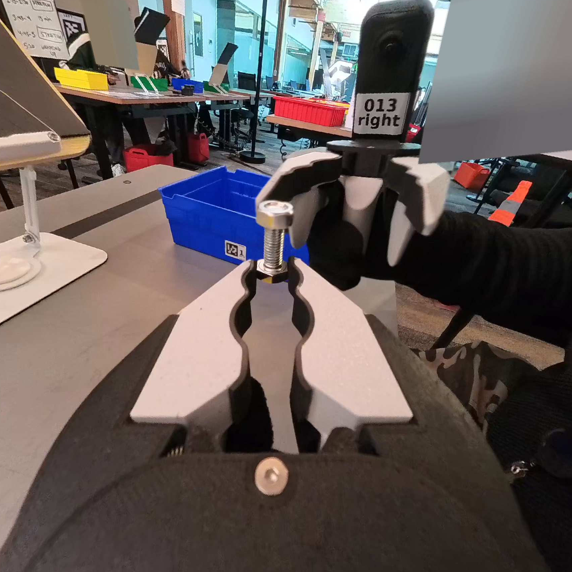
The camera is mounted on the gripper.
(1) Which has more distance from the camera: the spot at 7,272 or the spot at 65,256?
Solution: spot at 65,256
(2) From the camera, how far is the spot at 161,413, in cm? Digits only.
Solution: 6.2
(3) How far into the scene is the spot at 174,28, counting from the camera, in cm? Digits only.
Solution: 356.8
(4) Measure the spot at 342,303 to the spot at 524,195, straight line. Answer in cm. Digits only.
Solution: 193.2
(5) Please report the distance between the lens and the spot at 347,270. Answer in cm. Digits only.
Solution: 22.8
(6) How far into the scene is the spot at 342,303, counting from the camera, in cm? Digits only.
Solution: 10.1
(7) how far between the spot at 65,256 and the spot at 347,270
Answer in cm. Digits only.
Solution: 44.9
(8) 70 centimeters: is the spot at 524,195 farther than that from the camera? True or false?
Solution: true
